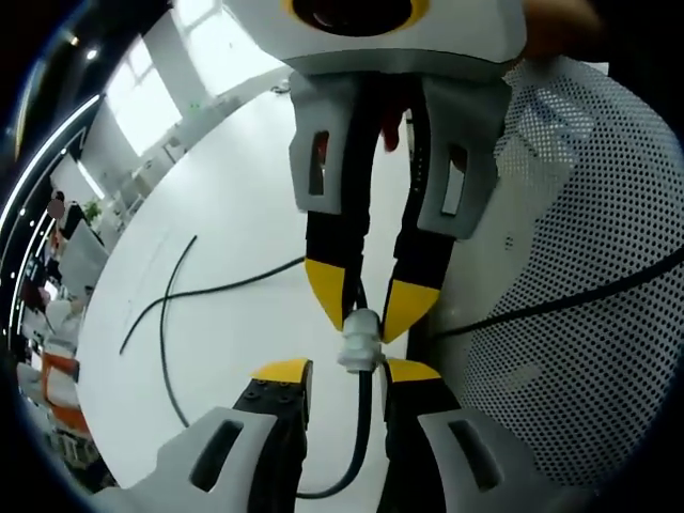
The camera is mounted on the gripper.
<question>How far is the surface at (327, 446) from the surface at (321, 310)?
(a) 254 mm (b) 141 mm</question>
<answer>b</answer>
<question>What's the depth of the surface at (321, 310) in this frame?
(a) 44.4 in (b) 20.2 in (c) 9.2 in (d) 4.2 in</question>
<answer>c</answer>
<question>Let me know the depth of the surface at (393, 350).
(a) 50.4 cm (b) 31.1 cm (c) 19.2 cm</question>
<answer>c</answer>
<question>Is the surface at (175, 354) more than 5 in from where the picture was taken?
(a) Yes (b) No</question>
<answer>a</answer>
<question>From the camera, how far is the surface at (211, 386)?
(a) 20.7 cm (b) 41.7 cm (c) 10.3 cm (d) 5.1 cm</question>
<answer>a</answer>
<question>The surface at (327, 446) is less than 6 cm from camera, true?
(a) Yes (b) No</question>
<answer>b</answer>
